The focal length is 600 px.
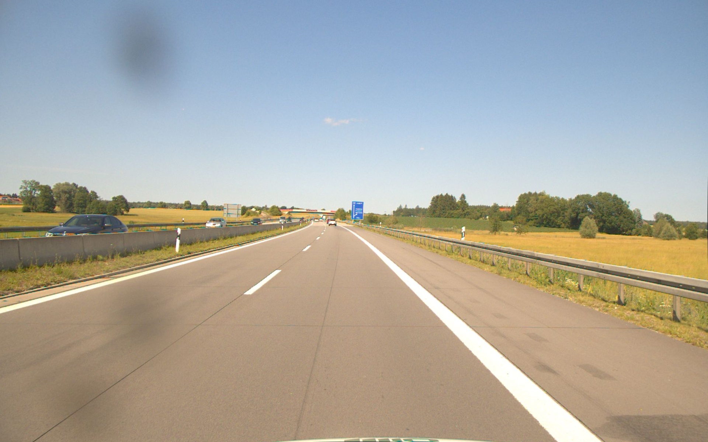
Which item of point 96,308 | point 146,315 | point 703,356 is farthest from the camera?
point 96,308

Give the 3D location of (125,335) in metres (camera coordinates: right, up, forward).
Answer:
(-3.07, -1.48, 7.79)

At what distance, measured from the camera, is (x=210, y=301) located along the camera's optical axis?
36.4 feet

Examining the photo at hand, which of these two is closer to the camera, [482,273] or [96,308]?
[96,308]

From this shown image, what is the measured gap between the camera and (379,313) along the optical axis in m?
9.82

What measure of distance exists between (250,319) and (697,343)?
6177 millimetres

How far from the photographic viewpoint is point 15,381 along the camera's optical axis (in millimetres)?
5646

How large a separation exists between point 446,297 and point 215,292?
484 cm

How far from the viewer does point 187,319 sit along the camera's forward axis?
360 inches

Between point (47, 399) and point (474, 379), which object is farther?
point (474, 379)

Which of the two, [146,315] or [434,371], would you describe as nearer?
[434,371]

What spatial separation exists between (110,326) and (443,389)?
523cm

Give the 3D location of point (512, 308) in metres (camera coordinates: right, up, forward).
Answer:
(2.68, -1.53, 10.42)

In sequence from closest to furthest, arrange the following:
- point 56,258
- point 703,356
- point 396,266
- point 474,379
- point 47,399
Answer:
1. point 47,399
2. point 474,379
3. point 703,356
4. point 56,258
5. point 396,266

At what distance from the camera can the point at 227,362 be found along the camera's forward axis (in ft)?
20.8

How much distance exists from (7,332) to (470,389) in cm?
626

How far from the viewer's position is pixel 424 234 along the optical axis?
38.1 m

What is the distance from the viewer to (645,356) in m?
6.80

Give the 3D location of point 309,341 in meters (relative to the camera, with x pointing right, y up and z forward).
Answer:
(-0.63, -1.50, 7.51)

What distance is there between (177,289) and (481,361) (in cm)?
834

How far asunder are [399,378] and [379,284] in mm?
8323

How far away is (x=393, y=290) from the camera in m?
13.1

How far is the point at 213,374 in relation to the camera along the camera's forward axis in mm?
5956
